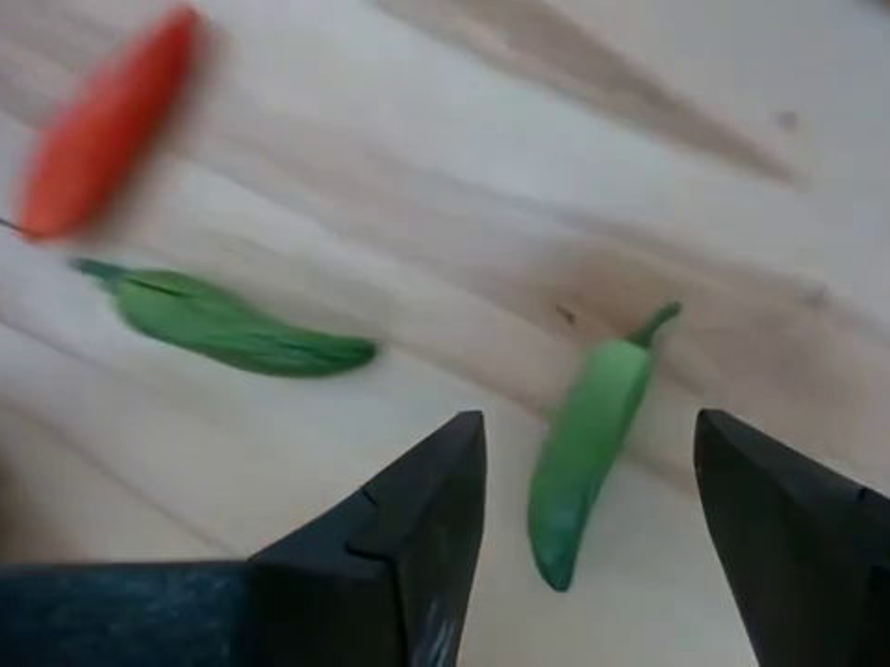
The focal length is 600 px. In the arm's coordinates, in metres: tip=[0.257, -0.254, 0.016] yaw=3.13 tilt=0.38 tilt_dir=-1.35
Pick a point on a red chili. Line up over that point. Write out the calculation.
Red chili: at (110, 121)
Spot straight below the gripper: (592, 425)
Error right in the picture ≈ -0.100 m
Error up in the picture ≈ 0.063 m
Picture right, in the arm's axes = (cos(yaw), sin(yaw)) = (cos(3.13), sin(3.13)) = (-1.000, 0.012)
Picture up, in the arm's axes = (-sin(yaw), cos(yaw)) = (-0.012, -1.000)
Move = error right × picture right + error up × picture up = -0.100 × (-1.000, 0.012) + 0.063 × (-0.012, -1.000) = (0.099, -0.064) m
Goal = tip + move = (0.257, -0.254) + (0.099, -0.064) = (0.356, -0.318) m
Distance to move = √(0.099² + (-0.064)²) = 0.118 m
Lined up already (within 0.02 m)? 0.118 ≥ 0.02, so no
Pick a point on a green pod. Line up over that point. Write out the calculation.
Green pod: at (230, 325)
Spot straight below the gripper: (592, 425)
Error right in the picture ≈ -0.077 m
Error up in the picture ≈ 0.021 m
Picture right, in the arm's axes = (cos(yaw), sin(yaw)) = (cos(3.13), sin(3.13)) = (-1.000, 0.012)
Picture up, in the arm's axes = (-sin(yaw), cos(yaw)) = (-0.012, -1.000)
Move = error right × picture right + error up × picture up = -0.077 × (-1.000, 0.012) + 0.021 × (-0.012, -1.000) = (0.077, -0.022) m
Goal = tip + move = (0.257, -0.254) + (0.077, -0.022) = (0.334, -0.276) m
Distance to move = √(0.077² + (-0.022)²) = 0.080 m
Lined up already (within 0.02 m)? 0.080 ≥ 0.02, so no
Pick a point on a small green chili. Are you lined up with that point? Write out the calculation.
Small green chili: at (586, 454)
Spot straight below the gripper: (592, 425)
Error right in the picture ≈ -0.002 m
Error up in the picture ≈ -0.007 m
Picture right, in the arm's axes = (cos(yaw), sin(yaw)) = (cos(3.13), sin(3.13)) = (-1.000, 0.012)
Picture up, in the arm's axes = (-sin(yaw), cos(yaw)) = (-0.012, -1.000)
Move = error right × picture right + error up × picture up = -0.002 × (-1.000, 0.012) + (-0.007) × (-0.012, -1.000) = (0.002, 0.007) m
Goal = tip + move = (0.257, -0.254) + (0.002, 0.007) = (0.259, -0.247) m
Distance to move = √(0.002² + 0.007²) = 0.007 m
Lined up (within 0.02 m)? 0.007 < 0.02, so yes
